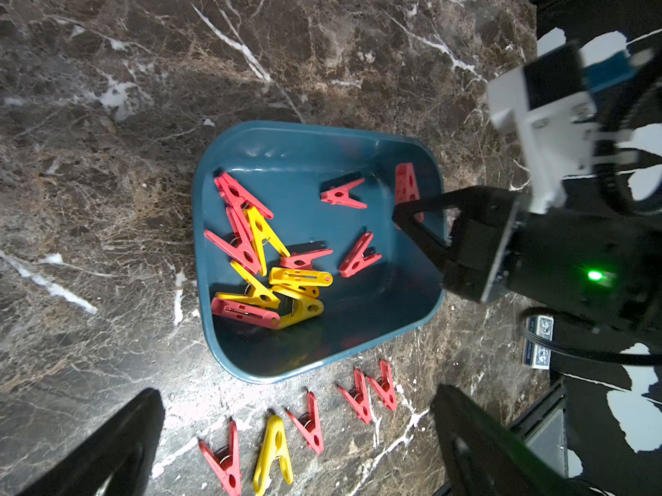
Input: I'm teleoperating. How do I nudge the gripper in its own frame to get to the teal storage box at 291,150?
Options: 0.1 in left, then 1.8 in down, then 7.0 in forward | 0.1 in left, then 1.8 in up, then 7.0 in forward
Output: 0.1 in left, then 1.8 in up, then 7.0 in forward
